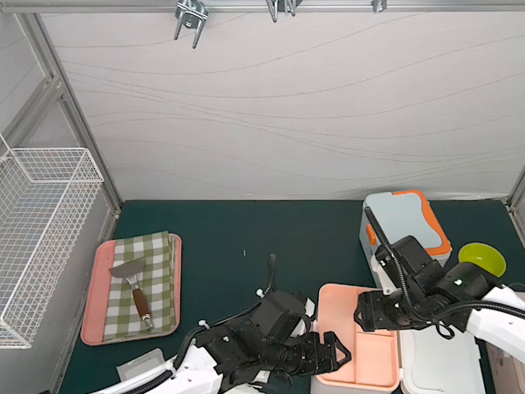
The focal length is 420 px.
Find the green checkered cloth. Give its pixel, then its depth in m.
(157, 281), 1.050 m
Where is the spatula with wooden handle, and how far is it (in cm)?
(135, 267), 108.2 cm
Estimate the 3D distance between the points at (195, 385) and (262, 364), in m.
0.112
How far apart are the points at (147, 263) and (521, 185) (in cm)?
106.0
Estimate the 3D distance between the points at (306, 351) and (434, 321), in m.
0.230
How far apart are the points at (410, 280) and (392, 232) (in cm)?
39.1
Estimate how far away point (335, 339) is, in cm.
71.4
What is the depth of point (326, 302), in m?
0.890
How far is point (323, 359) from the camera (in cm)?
69.2
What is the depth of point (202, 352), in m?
0.558
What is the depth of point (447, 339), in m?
0.624
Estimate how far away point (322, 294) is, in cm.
88.5
